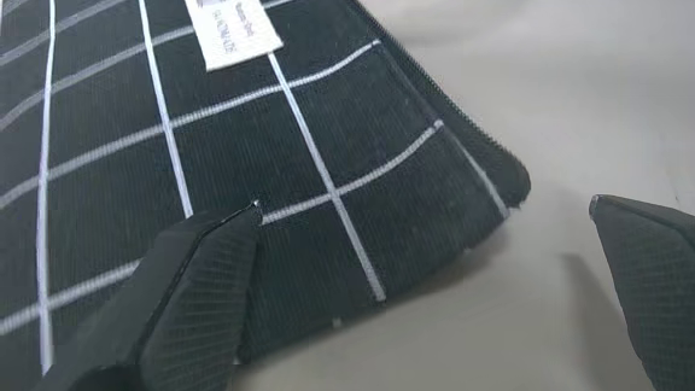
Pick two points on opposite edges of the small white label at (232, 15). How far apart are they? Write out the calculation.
Real span ~ 2.2 cm
Edges: (194, 29), (262, 6)
Span in pixels = sqrt((262 - 194)**2 + (29 - 6)**2) = 72 px
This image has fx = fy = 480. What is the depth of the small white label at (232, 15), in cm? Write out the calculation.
Distance = focal length * real span / span in pixels = 480 * 2.2 / 72 = 14.7 cm
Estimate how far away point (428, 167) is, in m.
0.11
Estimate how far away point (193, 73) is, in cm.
13.4
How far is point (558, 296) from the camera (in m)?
0.10
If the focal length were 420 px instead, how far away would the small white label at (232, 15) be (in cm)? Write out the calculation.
Distance = focal length * real span / span in pixels = 420 * 2.2 / 72 = 12.8 cm
